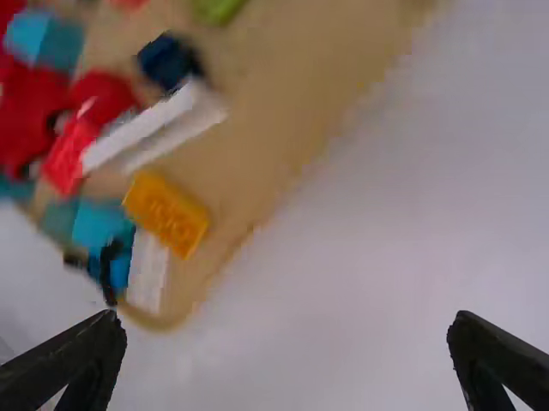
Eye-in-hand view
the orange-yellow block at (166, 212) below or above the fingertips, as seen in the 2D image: Above.
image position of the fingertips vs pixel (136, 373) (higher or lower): Higher.
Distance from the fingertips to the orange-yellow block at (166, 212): 18 centimeters.
